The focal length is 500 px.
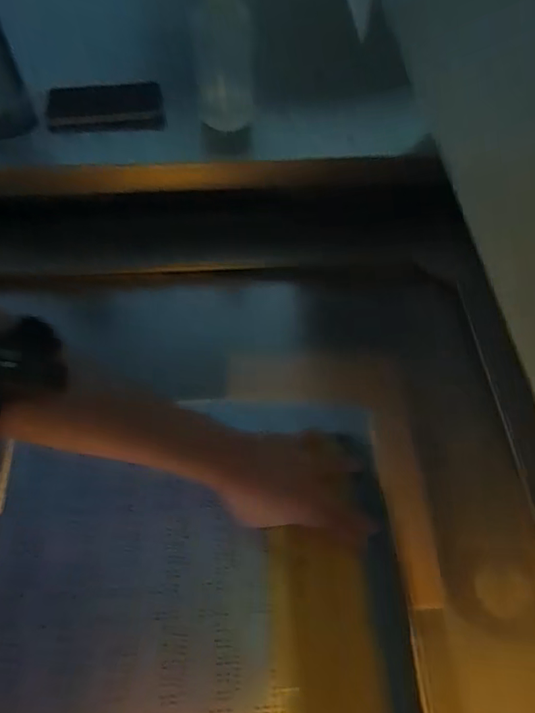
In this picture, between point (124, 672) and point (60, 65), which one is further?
point (60, 65)

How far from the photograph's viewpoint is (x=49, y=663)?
0.468 metres

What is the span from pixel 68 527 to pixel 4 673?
134 millimetres

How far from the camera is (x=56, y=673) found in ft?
1.524

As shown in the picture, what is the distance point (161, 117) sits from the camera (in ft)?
2.278

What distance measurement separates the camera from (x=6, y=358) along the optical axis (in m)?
0.335

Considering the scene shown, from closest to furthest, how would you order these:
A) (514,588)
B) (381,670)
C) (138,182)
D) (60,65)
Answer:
(381,670), (514,588), (138,182), (60,65)

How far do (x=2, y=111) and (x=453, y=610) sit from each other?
862mm

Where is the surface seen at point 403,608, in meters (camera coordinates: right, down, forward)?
(0.132, 0.245, 0.490)

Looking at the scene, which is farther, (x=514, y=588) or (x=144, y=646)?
(x=514, y=588)

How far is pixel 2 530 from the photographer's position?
52.2cm

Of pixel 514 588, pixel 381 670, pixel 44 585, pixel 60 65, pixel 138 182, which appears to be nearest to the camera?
pixel 381 670

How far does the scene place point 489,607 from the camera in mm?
610

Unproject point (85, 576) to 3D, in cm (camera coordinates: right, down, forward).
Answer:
(-18.3, 22.2, 51.0)

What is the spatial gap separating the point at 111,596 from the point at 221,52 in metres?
0.705

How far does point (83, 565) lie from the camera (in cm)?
51.4

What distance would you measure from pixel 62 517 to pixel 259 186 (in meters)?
0.476

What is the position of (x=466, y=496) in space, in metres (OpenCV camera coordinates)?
(0.245, 0.172, 0.619)

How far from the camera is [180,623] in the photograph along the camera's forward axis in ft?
1.603

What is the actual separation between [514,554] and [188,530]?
0.384 meters

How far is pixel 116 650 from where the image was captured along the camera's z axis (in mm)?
476

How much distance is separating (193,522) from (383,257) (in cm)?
44.4

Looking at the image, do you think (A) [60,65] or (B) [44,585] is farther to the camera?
(A) [60,65]
